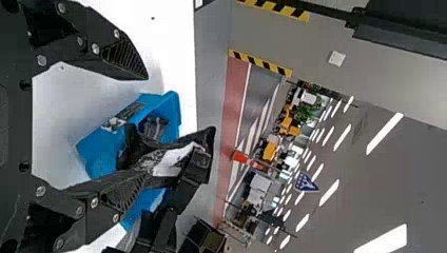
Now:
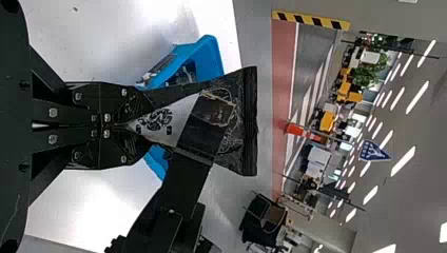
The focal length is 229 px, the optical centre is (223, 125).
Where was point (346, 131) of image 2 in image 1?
[286, 161]
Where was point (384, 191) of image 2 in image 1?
[313, 220]
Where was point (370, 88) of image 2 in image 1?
[308, 124]
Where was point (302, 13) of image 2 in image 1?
[254, 56]
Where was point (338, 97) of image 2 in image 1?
[281, 130]
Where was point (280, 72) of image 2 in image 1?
[232, 102]
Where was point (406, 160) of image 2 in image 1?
[332, 192]
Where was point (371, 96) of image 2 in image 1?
[308, 131]
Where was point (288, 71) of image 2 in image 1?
[238, 101]
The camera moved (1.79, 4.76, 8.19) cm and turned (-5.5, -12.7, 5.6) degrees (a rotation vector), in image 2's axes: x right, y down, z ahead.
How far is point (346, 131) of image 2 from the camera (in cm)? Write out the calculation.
In image 1: (286, 161)
Lens distortion: small
Corrected for the turn = (286, 161) rotated by (5.5, 12.7, -5.6) degrees = (347, 132)
Shift in x = 347 - 346 = 1 px, too small to triangulate
Depth by eye ≈ 841.4 cm
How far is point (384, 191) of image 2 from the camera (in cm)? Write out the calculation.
In image 1: (313, 220)
Lens distortion: small
Corrected for the turn = (313, 220) rotated by (5.5, 12.7, -5.6) degrees = (383, 193)
Shift in y = 193 - 191 = 2 px, too small to triangulate
Depth by eye ≈ 539.7 cm
